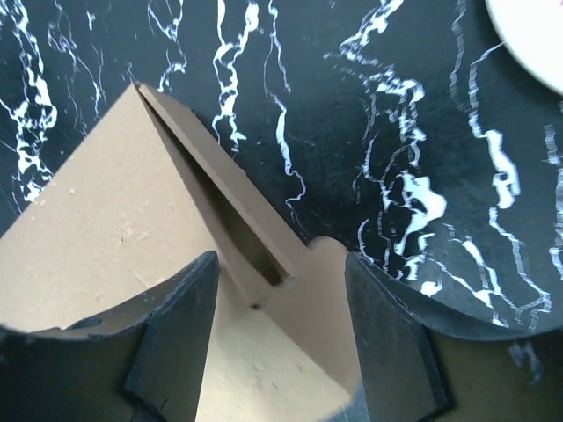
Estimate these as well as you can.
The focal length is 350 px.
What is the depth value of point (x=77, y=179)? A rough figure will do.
Around 224 mm.
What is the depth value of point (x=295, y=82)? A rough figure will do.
Around 262 mm.
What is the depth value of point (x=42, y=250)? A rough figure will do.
Around 231 mm.
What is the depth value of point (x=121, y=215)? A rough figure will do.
Around 194 mm.
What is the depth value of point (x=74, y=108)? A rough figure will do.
Around 319 mm.
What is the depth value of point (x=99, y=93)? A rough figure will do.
Around 311 mm.
